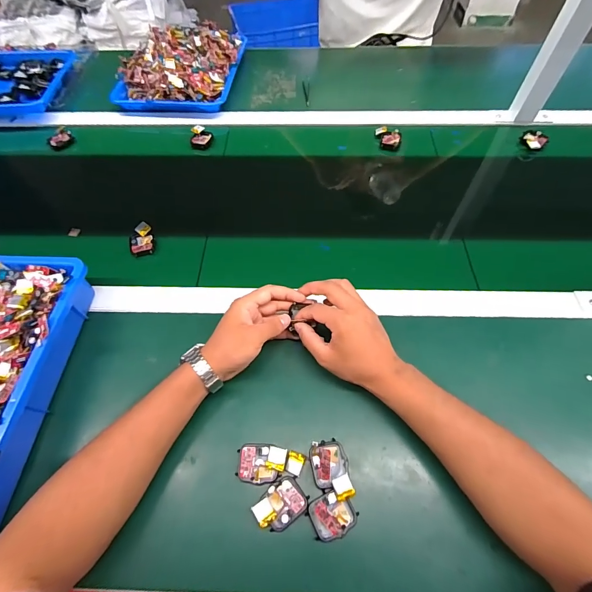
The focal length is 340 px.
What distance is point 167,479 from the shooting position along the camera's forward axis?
1.174ft

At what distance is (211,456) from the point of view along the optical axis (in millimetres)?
375

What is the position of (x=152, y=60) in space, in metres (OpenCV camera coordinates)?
(-0.298, -0.489, 0.698)

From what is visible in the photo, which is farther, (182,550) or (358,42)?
(358,42)

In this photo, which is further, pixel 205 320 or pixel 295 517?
pixel 205 320

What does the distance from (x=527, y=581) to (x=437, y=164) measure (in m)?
0.94

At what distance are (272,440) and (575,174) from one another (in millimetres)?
931

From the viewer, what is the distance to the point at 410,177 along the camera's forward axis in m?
1.02

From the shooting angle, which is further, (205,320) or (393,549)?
(205,320)

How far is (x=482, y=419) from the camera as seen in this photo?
33.5 cm

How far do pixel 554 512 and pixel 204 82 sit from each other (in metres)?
0.85

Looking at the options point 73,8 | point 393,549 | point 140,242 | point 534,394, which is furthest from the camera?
point 73,8

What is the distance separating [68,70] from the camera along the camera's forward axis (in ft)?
2.43

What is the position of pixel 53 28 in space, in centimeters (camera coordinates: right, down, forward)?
(-85.4, -94.3, 118.5)

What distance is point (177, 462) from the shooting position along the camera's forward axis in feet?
1.20

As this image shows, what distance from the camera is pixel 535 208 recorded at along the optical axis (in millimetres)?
904

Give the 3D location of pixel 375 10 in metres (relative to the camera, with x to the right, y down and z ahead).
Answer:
(0.203, -0.724, 0.854)

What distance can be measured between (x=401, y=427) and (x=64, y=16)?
5.517ft

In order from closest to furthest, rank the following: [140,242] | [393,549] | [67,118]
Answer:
[393,549]
[140,242]
[67,118]

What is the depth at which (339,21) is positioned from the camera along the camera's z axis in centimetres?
89.0

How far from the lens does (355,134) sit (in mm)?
1217

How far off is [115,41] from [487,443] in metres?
1.64

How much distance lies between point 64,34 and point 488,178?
1.50 m
